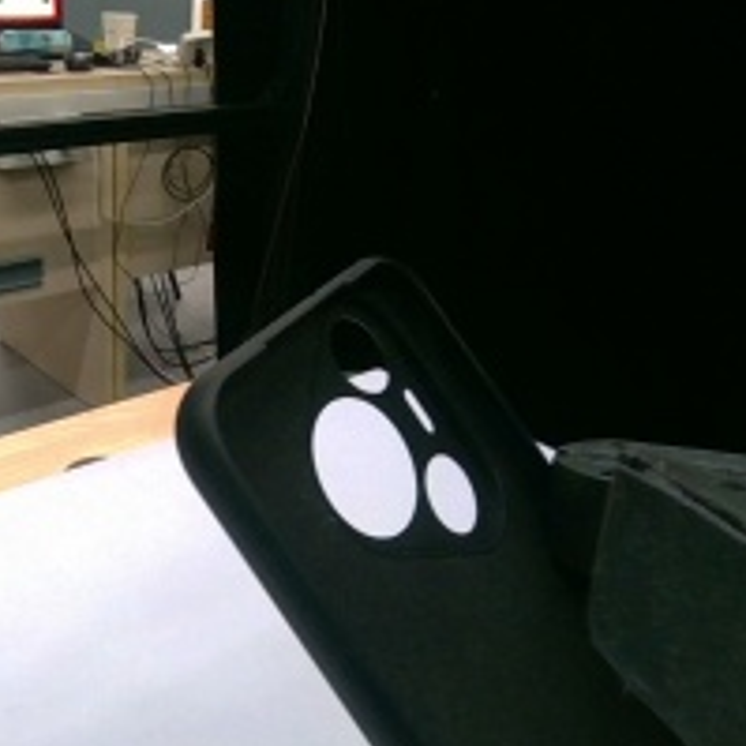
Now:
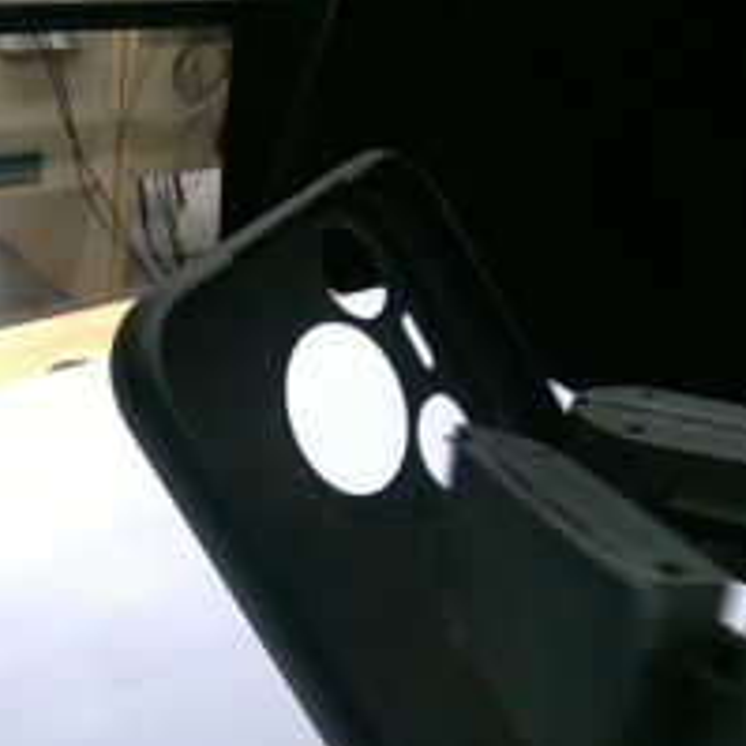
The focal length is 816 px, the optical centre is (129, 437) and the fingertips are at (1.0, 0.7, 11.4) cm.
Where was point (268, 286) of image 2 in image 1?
[293, 368]
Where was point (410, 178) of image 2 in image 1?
[400, 278]
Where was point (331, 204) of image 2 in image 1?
[338, 302]
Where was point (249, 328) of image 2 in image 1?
[280, 402]
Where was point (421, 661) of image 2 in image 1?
[448, 679]
